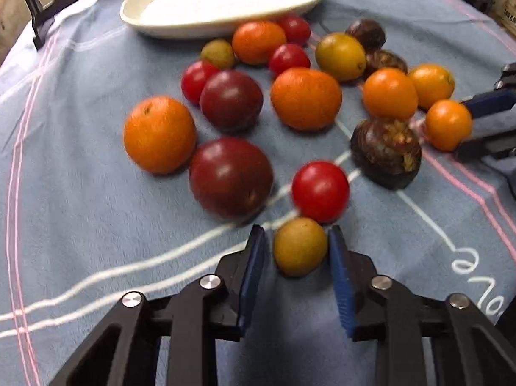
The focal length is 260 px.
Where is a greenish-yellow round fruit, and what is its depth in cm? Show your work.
Position in the image: (300, 242)
Edges: (276, 263), (323, 229)
Size in pixels = sqrt((323 - 276)^2 + (263 - 229)^2) = 58 px
Actual size: about 2.6 cm
Depth = focal length * actual size / size in pixels = 260 * 2.6 / 58 = 11.7 cm
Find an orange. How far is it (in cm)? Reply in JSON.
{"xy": [159, 133], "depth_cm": 12.4}
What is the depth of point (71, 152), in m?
0.143
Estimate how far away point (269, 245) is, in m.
0.124
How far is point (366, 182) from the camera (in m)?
0.146
